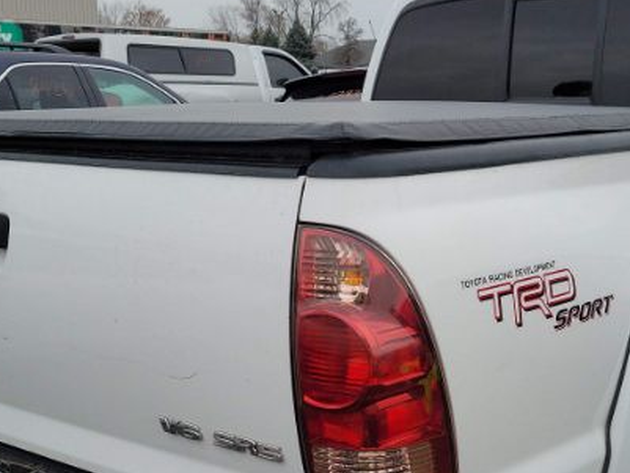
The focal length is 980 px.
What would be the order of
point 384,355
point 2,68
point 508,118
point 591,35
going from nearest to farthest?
point 384,355 < point 508,118 < point 591,35 < point 2,68

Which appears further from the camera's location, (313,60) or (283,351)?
(313,60)

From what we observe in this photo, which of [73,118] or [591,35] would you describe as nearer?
[73,118]

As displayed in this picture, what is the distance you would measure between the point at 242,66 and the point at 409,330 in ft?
50.9

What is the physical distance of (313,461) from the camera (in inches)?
63.5

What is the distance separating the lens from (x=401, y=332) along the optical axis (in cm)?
155

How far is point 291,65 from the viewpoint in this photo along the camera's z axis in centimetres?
1747

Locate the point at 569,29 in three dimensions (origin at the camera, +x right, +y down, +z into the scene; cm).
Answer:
(96, -78, 367)

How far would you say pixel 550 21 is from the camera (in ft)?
12.3

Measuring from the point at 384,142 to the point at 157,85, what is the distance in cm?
755

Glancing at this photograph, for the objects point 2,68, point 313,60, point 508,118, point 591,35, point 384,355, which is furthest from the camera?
point 313,60

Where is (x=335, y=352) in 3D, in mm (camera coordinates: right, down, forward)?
(33, 186, 1556)

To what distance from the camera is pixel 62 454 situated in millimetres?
2022

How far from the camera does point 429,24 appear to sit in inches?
167

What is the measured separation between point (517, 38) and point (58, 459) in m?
2.56

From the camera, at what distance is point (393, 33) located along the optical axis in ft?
14.4

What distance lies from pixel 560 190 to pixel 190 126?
701 millimetres

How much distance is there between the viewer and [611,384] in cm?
187

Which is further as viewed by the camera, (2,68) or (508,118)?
(2,68)

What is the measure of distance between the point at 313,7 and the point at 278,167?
200 feet

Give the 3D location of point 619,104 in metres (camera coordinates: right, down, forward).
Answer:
(1.09, -0.47, 3.46)

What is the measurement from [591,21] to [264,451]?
2506 millimetres

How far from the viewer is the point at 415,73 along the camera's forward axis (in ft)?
14.0
